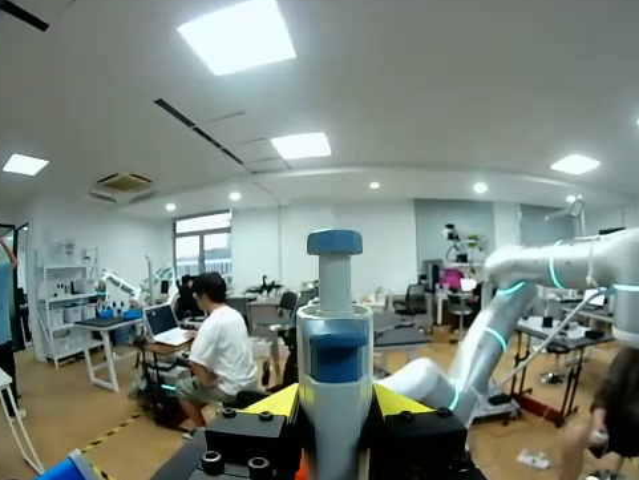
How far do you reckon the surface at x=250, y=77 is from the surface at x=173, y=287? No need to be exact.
8 ft
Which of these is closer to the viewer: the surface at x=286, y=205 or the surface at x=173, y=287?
The surface at x=173, y=287
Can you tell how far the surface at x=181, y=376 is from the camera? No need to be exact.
7 ft
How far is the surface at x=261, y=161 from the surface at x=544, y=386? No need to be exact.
14 ft
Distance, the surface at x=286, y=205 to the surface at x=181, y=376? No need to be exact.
13 ft
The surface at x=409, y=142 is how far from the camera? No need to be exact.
10 ft
